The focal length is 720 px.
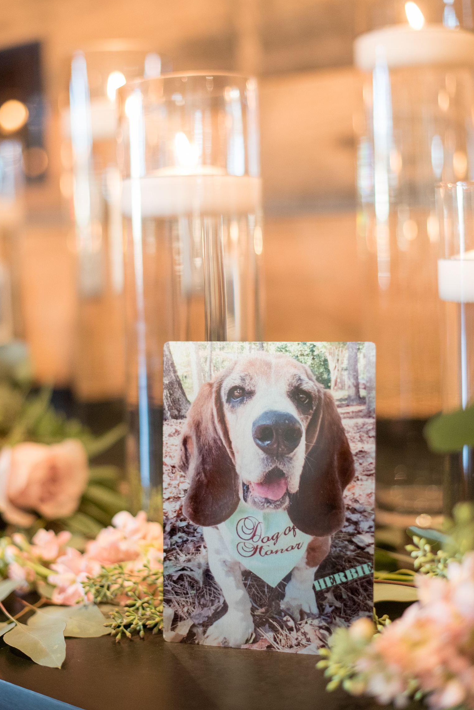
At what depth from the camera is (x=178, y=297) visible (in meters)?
0.49

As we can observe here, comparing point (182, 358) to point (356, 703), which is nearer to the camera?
point (356, 703)

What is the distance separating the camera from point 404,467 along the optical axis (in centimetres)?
55

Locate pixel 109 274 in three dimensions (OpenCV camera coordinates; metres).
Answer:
(-0.13, -0.08, 0.75)

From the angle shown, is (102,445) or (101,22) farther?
(101,22)

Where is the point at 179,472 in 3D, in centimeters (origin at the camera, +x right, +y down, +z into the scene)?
(-3, 6, 39)

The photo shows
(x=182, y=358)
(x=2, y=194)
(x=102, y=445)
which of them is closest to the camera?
(x=182, y=358)

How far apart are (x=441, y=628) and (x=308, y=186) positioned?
61 centimetres

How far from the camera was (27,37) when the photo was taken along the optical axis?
104 centimetres

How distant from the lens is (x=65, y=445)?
562 millimetres

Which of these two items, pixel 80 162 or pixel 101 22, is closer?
pixel 80 162

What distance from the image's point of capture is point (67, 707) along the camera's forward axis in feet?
1.05

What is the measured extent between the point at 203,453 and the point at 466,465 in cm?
14

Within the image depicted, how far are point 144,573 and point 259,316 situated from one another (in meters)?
0.19

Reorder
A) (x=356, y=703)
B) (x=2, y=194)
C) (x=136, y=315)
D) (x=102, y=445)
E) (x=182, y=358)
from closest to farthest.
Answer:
(x=356, y=703), (x=182, y=358), (x=136, y=315), (x=102, y=445), (x=2, y=194)

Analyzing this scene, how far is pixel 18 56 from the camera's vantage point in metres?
1.06

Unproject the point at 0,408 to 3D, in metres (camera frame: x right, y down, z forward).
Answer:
(-0.24, 0.05, 0.72)

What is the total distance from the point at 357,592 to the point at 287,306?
0.50 meters

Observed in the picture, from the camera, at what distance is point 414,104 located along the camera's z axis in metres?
0.53

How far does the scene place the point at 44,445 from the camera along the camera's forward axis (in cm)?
61

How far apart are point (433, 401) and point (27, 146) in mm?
782

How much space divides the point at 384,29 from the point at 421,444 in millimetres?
316

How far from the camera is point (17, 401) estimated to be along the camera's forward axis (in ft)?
2.51
